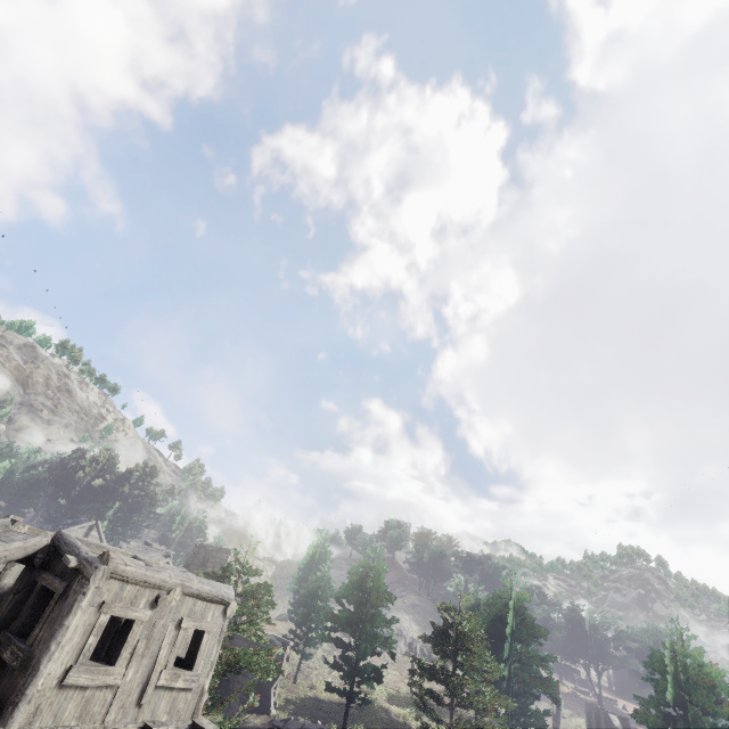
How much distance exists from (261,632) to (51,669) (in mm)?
12503

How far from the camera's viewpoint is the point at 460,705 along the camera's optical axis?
18.5 metres

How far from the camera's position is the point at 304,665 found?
35656 mm

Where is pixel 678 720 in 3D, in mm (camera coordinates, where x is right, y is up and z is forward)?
(16143, -18311, 18750)

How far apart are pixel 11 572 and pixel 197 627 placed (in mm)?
9292

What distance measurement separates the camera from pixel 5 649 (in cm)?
780

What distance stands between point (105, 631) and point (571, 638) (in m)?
74.7

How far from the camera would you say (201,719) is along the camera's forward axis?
9828 millimetres

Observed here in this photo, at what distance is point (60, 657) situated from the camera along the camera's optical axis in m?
7.51

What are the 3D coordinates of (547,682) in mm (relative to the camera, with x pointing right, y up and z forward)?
(12226, -21290, 24375)

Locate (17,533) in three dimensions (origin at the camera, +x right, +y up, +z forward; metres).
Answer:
(-9.55, -4.66, 10.03)

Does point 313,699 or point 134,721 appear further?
point 313,699

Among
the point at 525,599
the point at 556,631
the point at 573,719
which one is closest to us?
the point at 525,599

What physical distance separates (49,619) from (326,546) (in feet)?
139

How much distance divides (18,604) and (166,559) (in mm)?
31997

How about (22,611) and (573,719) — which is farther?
(573,719)

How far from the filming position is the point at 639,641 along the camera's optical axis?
5862 cm

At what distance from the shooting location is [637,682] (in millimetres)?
75000

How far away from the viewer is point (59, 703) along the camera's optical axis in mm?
7402

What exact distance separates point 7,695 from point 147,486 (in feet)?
192

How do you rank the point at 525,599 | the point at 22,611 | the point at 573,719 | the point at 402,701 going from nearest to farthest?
the point at 22,611
the point at 525,599
the point at 402,701
the point at 573,719

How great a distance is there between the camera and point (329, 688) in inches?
909

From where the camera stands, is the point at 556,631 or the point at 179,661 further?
the point at 556,631
